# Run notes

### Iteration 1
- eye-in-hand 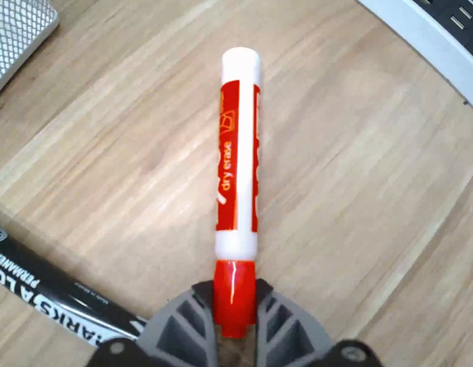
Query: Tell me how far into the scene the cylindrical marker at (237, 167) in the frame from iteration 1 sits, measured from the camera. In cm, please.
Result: 11.3 cm

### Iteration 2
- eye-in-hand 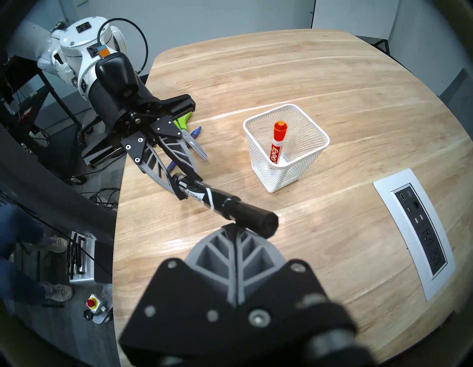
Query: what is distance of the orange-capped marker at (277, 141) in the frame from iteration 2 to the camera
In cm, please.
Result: 26.0 cm
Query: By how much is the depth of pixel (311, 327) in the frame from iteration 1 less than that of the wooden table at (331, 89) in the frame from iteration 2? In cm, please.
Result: 38.6 cm
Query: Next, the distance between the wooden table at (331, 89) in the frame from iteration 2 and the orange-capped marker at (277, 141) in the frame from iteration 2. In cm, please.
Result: 35.2 cm
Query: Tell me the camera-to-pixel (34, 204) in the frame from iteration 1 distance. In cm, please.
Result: 12.4 cm
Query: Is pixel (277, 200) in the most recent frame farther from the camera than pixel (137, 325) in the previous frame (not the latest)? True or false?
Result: true
